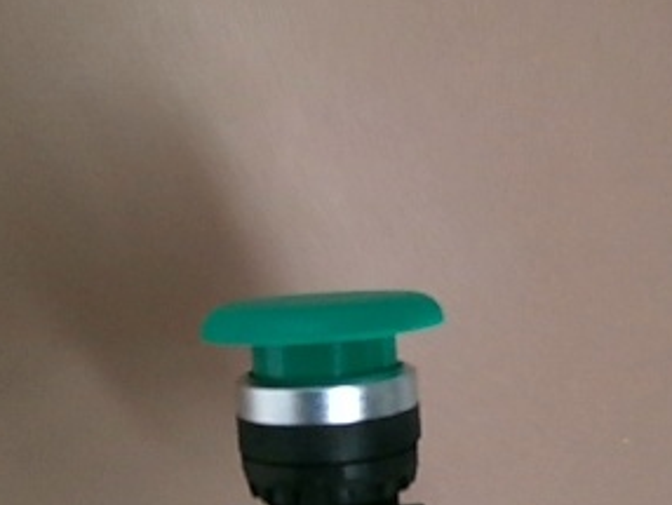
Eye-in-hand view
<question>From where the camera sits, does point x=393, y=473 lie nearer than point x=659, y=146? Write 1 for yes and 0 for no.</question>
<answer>1</answer>
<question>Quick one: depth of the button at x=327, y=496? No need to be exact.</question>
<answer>135 mm</answer>
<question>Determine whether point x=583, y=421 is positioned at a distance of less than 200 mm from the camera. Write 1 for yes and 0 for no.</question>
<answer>0</answer>
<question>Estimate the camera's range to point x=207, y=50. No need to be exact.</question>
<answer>284 mm</answer>
